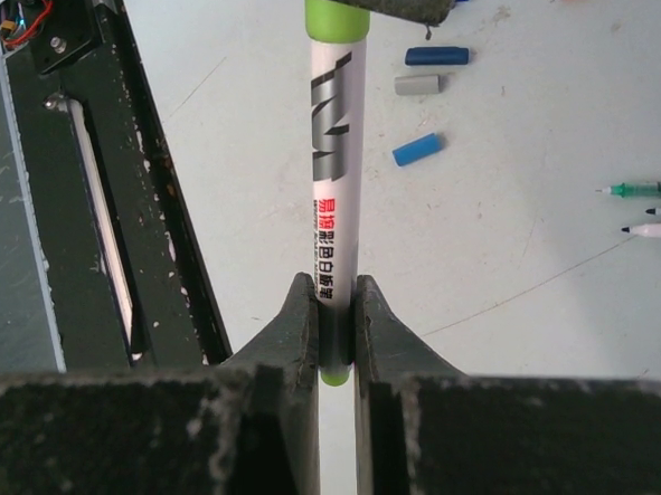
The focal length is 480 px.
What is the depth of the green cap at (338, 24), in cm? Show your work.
Physical size: about 1.1 cm
Endpoints: (304, 16), (367, 31)
Apparent size = sqrt((367 - 304)^2 + (31 - 16)^2) = 65 px
Distance = focal length * physical size / apparent size = 480 * 1.1 / 65 = 8.1 cm
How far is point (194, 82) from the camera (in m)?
0.396
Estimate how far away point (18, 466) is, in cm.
3.2
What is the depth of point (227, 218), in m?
0.362
